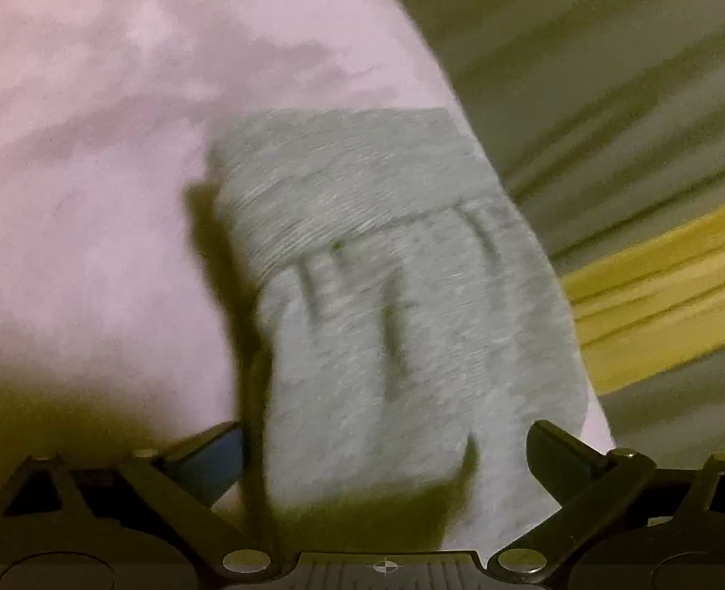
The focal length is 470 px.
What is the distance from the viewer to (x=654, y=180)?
33.53 inches

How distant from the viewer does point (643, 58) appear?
769mm

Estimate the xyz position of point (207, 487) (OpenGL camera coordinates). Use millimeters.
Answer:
(-40, -49, -109)

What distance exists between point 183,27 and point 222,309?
6.92 inches

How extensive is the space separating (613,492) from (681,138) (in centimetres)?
101.4

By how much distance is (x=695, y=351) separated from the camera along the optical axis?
904 millimetres

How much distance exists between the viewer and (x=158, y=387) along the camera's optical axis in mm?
158

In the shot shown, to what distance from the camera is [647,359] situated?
977 millimetres

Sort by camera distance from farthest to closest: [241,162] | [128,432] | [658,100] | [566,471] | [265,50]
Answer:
1. [658,100]
2. [265,50]
3. [241,162]
4. [128,432]
5. [566,471]

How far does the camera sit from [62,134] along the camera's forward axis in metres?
0.161

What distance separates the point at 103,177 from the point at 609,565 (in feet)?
0.673

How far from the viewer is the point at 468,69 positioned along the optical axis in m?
0.983

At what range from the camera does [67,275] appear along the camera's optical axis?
0.484 feet

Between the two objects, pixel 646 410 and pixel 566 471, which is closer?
pixel 566 471

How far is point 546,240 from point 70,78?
3.363 feet

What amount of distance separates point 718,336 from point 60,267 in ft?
3.867

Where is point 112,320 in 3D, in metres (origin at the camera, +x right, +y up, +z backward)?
(-0.091, -0.008, -0.155)

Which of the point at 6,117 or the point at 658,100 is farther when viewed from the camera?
the point at 658,100

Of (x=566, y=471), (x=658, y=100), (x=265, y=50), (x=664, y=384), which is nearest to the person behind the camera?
(x=566, y=471)

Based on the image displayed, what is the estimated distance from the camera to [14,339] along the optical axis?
0.125 meters

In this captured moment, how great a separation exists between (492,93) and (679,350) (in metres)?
0.745

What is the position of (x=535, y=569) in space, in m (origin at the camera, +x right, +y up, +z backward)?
(0.025, -0.039, -0.056)

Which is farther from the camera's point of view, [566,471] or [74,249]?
[74,249]
